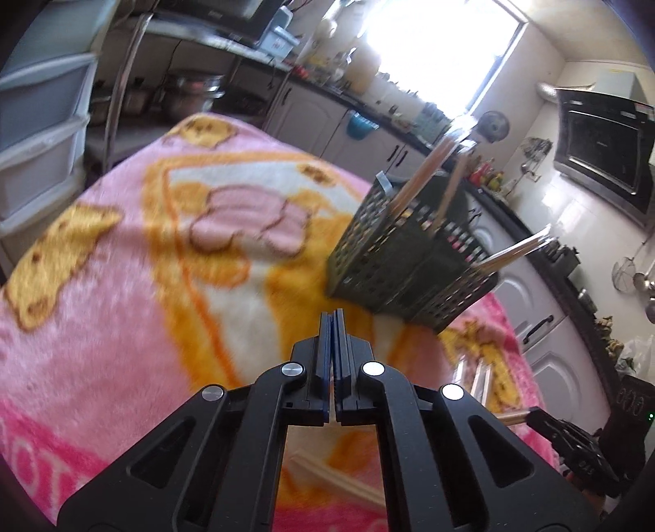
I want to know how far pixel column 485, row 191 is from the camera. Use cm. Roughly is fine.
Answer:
~120 cm
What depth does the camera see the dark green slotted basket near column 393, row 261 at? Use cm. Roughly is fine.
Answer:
~24 cm
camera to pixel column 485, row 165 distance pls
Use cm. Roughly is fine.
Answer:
~152 cm
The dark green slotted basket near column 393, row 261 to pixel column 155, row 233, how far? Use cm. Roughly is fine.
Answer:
~23 cm
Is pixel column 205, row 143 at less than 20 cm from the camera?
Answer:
Nope
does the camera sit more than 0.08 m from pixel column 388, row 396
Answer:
Nope
